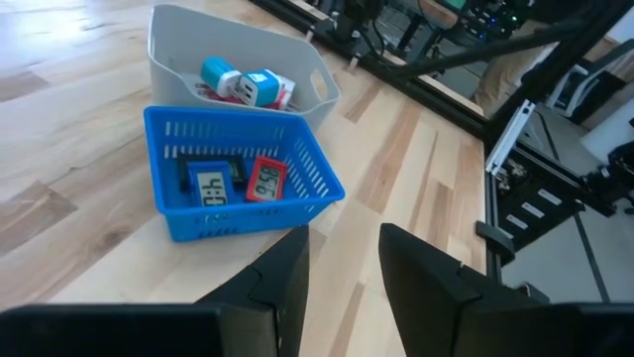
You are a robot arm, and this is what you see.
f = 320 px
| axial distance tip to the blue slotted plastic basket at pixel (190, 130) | 7.7 inches |
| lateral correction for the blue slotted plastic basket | Left by 5.1 inches |
